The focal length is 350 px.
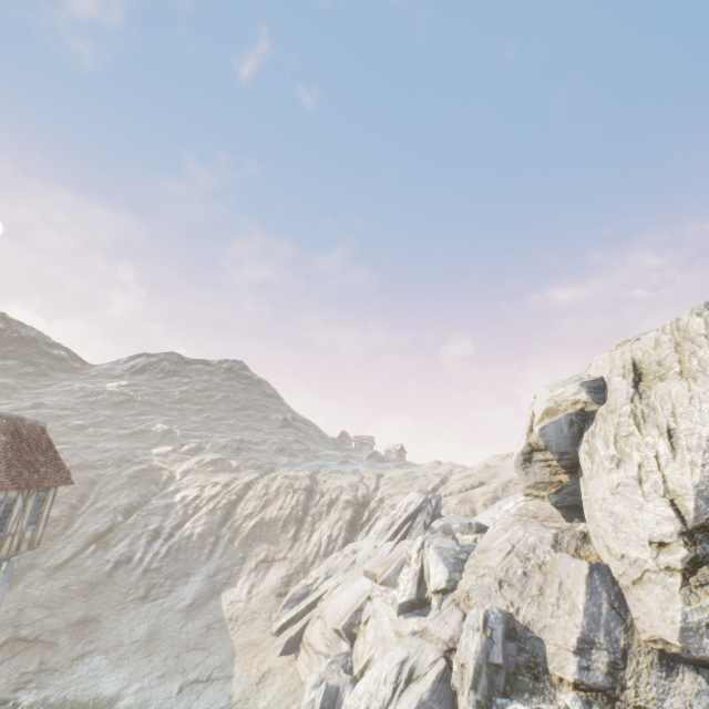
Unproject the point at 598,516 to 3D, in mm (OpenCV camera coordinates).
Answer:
(12220, 8119, 17734)

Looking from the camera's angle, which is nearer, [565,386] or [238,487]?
[565,386]

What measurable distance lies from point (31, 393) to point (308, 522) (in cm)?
7434

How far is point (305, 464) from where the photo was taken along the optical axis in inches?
2697

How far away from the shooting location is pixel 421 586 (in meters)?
23.3

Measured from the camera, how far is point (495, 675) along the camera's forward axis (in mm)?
16188

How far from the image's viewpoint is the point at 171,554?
117 feet

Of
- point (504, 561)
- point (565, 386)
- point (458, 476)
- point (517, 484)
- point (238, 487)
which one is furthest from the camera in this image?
point (458, 476)

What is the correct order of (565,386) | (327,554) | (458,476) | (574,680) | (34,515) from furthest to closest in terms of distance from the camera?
1. (458,476)
2. (327,554)
3. (565,386)
4. (34,515)
5. (574,680)

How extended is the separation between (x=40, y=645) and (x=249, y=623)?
1394 centimetres

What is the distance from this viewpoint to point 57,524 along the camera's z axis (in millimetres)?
36812

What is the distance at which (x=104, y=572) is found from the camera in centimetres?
3212

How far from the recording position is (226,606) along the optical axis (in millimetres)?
30797

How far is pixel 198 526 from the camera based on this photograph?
132ft

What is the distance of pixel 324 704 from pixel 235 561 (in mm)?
19956

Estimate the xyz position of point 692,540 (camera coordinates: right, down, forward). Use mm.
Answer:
(12702, 6964, 13305)

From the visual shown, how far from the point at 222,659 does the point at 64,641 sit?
11313 mm

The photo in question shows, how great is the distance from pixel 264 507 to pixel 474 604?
3195cm

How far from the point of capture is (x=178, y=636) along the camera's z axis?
27.1m

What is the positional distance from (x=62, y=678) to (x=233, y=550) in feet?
53.9

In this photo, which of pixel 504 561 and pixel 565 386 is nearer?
pixel 504 561

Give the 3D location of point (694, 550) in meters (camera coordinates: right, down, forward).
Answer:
(12.59, 7.25, 13.15)

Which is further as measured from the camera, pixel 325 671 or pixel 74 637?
pixel 74 637
